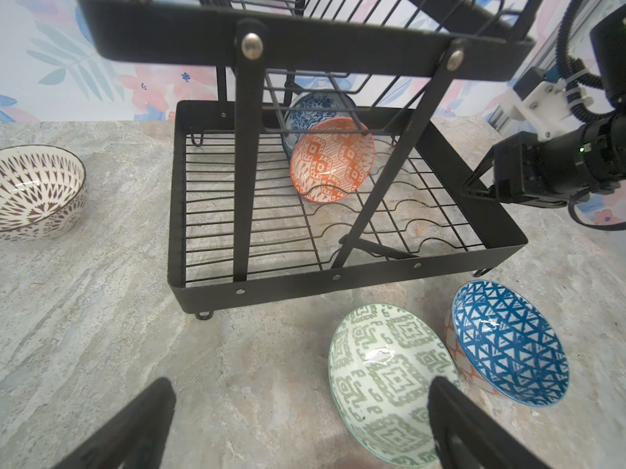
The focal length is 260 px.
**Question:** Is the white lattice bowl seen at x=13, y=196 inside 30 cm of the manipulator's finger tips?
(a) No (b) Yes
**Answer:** a

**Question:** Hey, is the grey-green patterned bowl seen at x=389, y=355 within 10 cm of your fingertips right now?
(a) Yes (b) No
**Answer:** b

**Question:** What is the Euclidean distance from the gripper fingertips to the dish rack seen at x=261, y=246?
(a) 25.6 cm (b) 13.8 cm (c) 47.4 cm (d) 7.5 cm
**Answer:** a

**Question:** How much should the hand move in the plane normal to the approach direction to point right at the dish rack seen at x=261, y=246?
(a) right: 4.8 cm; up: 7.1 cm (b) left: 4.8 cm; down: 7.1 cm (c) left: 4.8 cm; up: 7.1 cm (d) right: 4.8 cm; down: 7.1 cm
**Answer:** b

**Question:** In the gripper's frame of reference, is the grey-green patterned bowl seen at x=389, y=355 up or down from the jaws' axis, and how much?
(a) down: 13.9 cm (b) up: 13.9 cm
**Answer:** a

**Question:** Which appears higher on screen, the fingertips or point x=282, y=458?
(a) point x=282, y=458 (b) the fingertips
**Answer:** b

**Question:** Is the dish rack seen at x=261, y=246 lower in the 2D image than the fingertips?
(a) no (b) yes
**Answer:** a

